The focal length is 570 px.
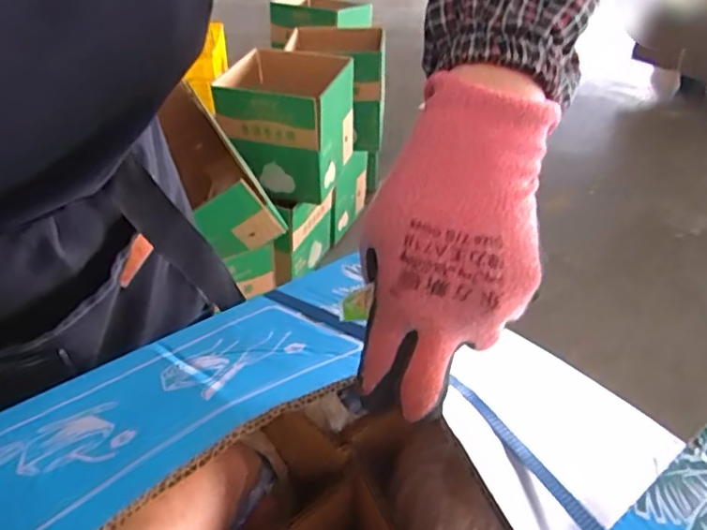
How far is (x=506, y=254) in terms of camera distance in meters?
0.251

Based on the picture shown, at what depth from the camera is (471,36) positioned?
25.2 centimetres

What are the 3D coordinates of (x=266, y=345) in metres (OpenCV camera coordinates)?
(-0.055, 0.051, 0.362)

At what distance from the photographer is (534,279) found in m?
0.256

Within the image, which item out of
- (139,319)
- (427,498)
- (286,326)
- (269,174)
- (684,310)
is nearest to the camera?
(427,498)

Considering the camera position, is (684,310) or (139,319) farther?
(684,310)

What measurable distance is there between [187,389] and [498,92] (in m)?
0.228

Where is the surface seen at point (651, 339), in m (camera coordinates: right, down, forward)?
(0.965, 0.242, 1.859)

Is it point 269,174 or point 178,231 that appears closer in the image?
point 178,231

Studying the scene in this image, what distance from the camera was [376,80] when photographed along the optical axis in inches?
62.16

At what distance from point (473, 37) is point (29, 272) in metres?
0.295

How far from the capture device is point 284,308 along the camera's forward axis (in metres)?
0.411

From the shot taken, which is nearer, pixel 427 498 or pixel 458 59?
pixel 458 59

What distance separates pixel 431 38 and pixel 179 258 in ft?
0.786

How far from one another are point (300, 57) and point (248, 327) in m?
1.301

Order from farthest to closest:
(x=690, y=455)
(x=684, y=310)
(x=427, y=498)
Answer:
(x=684, y=310)
(x=427, y=498)
(x=690, y=455)

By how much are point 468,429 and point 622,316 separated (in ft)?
6.163

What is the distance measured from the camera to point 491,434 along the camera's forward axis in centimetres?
28.7

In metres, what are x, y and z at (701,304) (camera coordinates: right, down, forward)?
(1.051, 0.120, 1.729)

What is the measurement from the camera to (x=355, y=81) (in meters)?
1.543

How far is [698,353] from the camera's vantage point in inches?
67.51

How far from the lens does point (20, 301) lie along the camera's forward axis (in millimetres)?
359

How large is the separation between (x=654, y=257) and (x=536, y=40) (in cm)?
189.4
